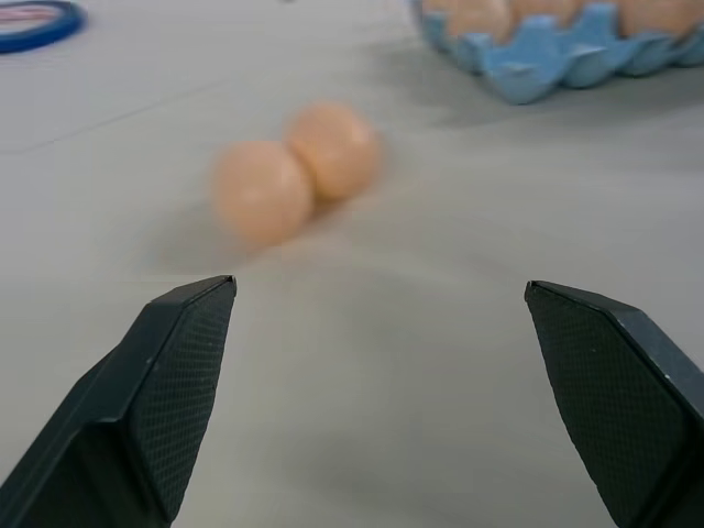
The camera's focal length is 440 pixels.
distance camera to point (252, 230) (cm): 17.1
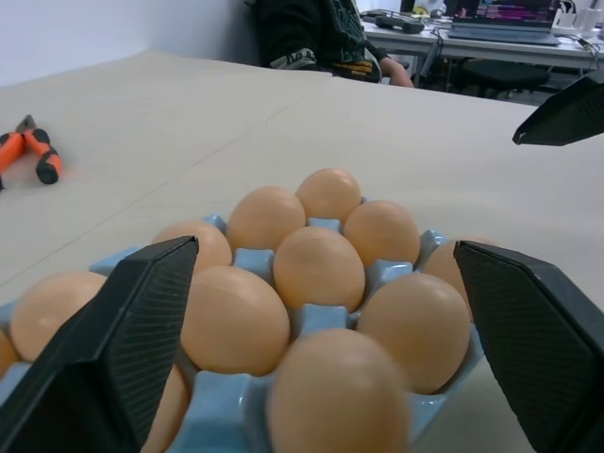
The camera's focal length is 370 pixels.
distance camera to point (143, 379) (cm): 6.8
